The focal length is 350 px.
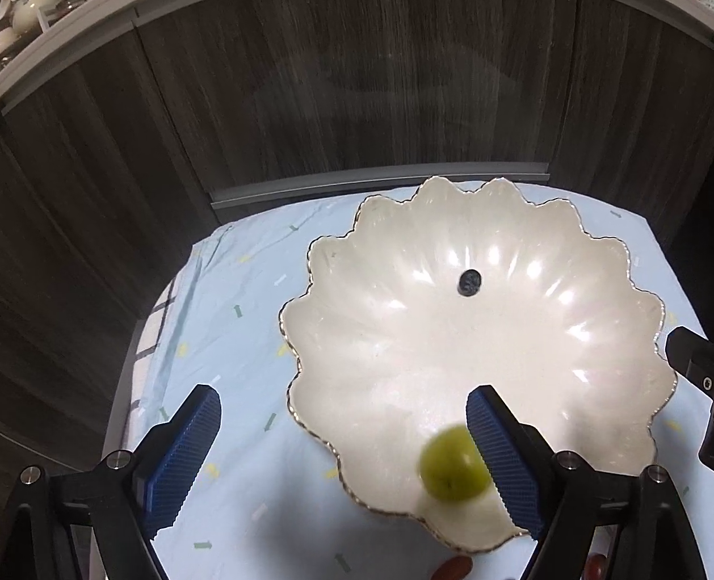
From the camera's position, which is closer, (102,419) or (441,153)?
(441,153)

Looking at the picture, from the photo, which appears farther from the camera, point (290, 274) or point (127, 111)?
point (127, 111)

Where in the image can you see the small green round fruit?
[453,469]

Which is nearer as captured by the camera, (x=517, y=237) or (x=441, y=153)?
(x=517, y=237)

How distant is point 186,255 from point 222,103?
34.5 cm

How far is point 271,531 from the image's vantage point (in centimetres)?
19.4

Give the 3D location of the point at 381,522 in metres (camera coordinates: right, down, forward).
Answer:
(0.018, 0.155, 0.196)

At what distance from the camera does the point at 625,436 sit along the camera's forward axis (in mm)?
168

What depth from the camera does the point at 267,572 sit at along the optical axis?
0.570ft

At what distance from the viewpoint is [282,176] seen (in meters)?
0.525

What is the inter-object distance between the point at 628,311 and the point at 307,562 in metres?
0.305

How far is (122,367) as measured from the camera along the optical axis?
0.737 metres

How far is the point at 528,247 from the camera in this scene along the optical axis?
0.289 metres

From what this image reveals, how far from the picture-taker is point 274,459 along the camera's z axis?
0.228 meters

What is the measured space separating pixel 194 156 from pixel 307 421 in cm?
46.6

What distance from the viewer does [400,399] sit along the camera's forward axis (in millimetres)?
248

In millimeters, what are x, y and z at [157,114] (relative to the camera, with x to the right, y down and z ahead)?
(-291, -262, 406)

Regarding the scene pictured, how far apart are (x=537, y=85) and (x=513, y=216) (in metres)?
0.280
